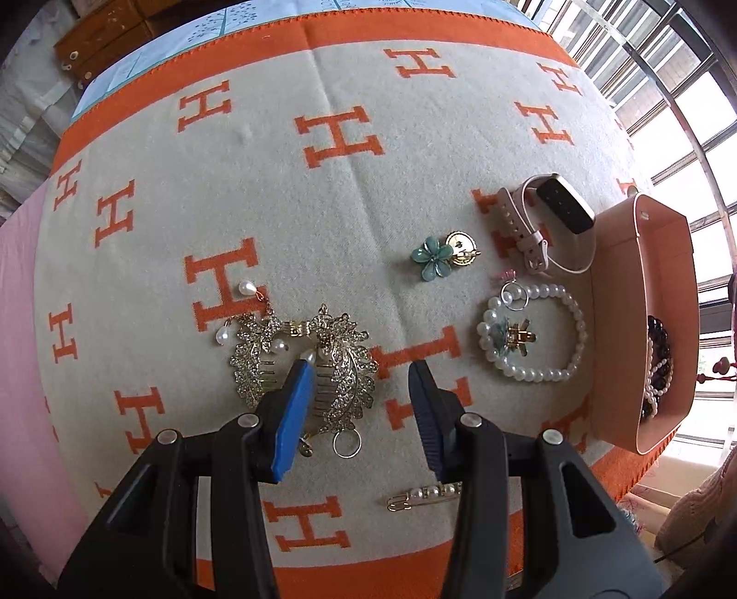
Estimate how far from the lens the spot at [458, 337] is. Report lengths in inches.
Roughly 5.6in
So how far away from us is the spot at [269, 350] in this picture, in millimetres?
Roughly 137mm
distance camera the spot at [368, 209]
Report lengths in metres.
Roughly 0.150m
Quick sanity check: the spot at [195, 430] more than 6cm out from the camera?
Yes
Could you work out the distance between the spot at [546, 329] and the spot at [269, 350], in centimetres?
Roughly 16.0cm
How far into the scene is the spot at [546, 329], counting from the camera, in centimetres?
Roughly 14.4cm
